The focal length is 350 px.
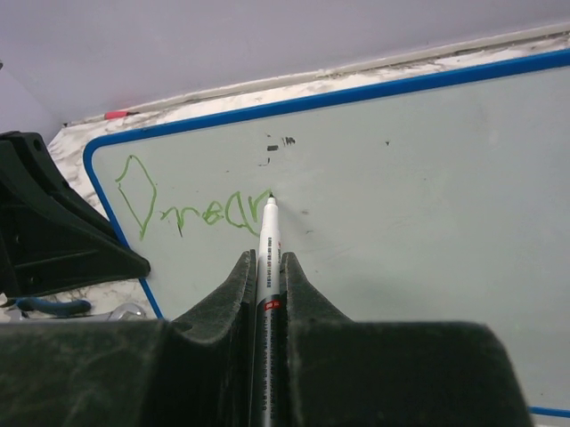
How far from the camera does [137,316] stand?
1.253 ft

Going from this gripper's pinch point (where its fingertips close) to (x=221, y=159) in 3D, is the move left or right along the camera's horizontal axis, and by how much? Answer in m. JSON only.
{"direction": "left", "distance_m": 0.032}

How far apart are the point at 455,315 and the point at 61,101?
86.0 cm

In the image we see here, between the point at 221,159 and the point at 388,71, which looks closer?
the point at 221,159

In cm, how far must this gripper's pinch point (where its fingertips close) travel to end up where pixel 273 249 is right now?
0.5

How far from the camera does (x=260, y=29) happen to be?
1.813 ft

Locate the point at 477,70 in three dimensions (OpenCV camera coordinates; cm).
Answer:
(8.0, -6.1, 14.5)

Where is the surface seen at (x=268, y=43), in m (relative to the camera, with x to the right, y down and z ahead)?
(-0.032, -0.284, 0.568)

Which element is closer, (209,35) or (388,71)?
(388,71)

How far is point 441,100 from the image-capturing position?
0.515 ft

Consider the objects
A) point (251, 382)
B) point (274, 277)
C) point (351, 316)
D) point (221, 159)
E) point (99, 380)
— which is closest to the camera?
point (99, 380)

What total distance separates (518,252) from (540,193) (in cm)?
3.3

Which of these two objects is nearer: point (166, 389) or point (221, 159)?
point (166, 389)

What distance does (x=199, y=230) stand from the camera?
225mm

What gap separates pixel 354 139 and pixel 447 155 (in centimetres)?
4.5

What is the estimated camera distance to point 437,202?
0.18 metres

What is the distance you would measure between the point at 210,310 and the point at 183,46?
2.040 feet

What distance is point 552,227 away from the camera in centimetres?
17.0

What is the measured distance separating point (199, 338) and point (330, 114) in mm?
134

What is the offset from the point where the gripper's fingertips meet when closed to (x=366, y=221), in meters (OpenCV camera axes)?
(0.049, -0.017, 0.044)

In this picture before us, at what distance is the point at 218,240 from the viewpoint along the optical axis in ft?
0.74

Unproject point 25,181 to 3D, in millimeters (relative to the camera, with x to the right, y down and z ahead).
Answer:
(-161, -21, 212)

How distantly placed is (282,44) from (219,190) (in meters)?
0.45

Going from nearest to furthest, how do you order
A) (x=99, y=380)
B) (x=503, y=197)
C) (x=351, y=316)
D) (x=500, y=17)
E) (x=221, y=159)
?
1. (x=99, y=380)
2. (x=503, y=197)
3. (x=221, y=159)
4. (x=351, y=316)
5. (x=500, y=17)

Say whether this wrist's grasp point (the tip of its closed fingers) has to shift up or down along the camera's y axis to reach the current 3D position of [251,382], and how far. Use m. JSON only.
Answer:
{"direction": "down", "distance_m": 0.025}

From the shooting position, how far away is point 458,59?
1.578 ft

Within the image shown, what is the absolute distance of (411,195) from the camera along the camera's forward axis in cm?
18.0
